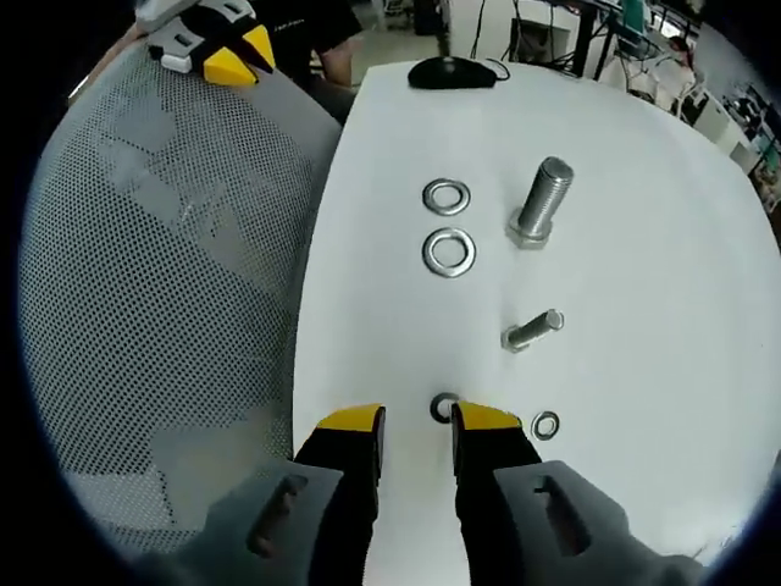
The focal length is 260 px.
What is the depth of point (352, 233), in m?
0.184
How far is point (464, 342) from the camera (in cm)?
14.8
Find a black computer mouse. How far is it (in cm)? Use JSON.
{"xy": [437, 72], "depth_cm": 22.3}
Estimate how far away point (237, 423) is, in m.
0.157
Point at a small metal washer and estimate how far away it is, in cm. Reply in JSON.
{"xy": [443, 210], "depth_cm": 17.8}
